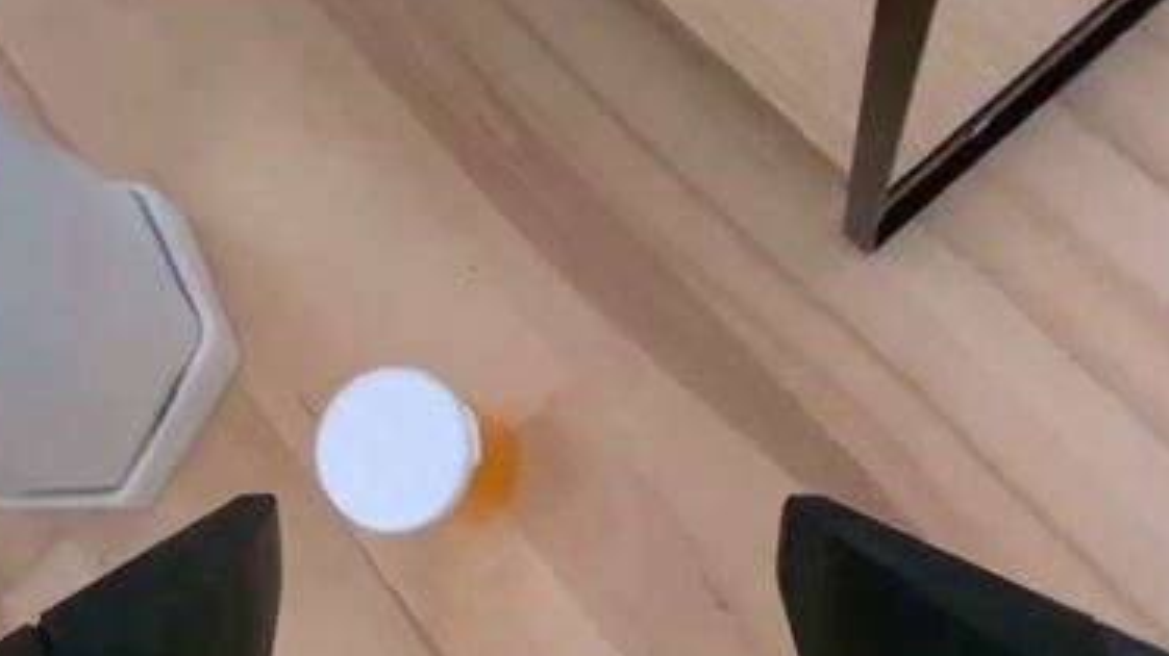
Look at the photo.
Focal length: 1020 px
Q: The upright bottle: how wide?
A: approximately 4.3 cm
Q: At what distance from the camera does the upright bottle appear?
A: approximately 27.7 cm
